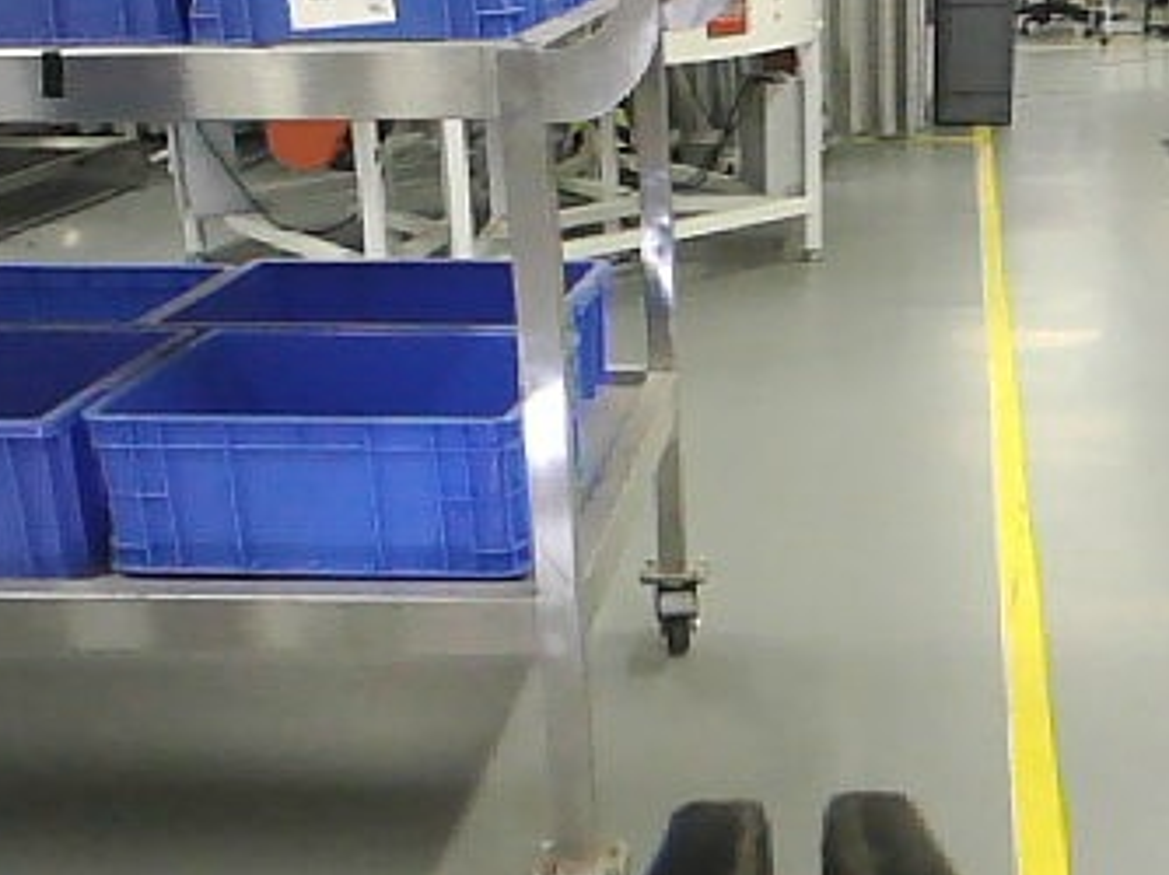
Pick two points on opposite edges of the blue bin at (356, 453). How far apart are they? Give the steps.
Physical size ~ 40.1 cm
Endpoints: (99, 453), (523, 453)
Apparent size = 523 - 99 = 424 px
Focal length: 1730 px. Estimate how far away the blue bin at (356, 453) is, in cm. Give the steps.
Depth = focal length * physical size / apparent size = 1730 * 40.1 / 424 = 163.6 cm
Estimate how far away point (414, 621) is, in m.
1.599
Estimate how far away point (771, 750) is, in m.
2.103
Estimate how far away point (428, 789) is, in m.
2.036
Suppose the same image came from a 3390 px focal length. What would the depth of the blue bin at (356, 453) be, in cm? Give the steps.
Depth = focal length * physical size / apparent size = 3390 * 40.1 / 424 = 320.6 cm
